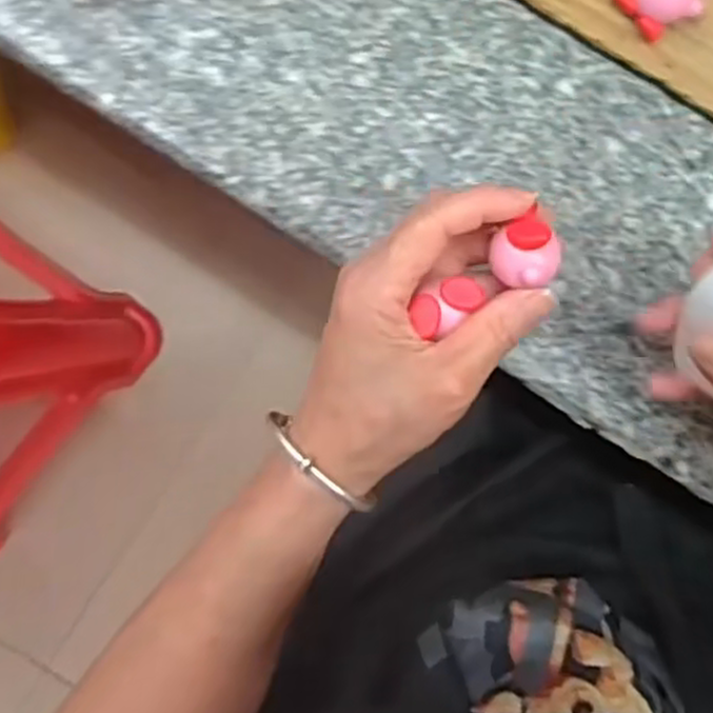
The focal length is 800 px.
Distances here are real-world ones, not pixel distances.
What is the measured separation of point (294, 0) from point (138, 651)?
297mm

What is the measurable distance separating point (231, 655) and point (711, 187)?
0.304 metres

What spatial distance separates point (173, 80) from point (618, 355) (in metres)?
0.257

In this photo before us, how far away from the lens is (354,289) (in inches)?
12.12

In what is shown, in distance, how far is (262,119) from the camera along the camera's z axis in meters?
0.386

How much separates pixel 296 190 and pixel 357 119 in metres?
0.046

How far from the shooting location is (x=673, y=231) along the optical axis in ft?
1.263

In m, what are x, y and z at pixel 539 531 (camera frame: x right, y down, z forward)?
(0.113, 0.100, 0.501)

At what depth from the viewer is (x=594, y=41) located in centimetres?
37.3

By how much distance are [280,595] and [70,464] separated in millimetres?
928

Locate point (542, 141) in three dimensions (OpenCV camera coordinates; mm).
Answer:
(95, -109, 385)

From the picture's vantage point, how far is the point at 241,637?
0.346 metres

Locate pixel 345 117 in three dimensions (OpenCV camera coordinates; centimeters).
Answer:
(-0.5, -12.0, 38.5)

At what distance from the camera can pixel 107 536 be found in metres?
1.224

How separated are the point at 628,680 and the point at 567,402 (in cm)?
12.1

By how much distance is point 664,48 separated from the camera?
14.51 inches

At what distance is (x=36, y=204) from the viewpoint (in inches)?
43.74

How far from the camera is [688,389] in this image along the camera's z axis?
0.336 m
